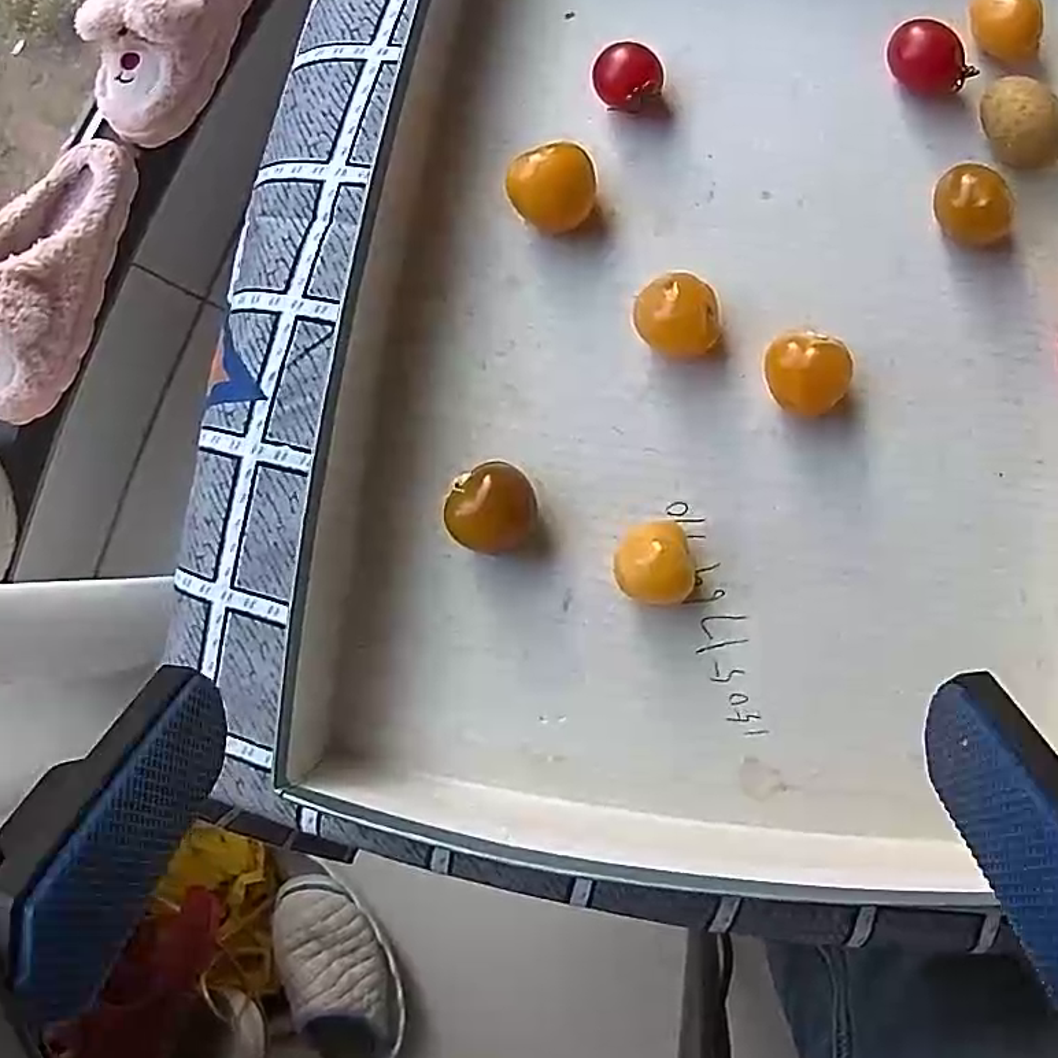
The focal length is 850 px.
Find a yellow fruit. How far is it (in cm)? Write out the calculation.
Pixel: (550, 184)
Edge pixels: (538, 146), (567, 230)
Span in the image = sqrt((567 - 538)**2 + (230 - 146)**2) = 89 px
True span ~ 2.4 cm
Distance = focal length * true span / span in the image = 850 * 2.4 / 89 = 22.9 cm
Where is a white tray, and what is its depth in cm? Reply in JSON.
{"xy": [984, 518], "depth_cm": 20.8}
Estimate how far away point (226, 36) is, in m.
0.656
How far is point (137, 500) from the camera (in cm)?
83.3
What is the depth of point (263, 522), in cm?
23.1
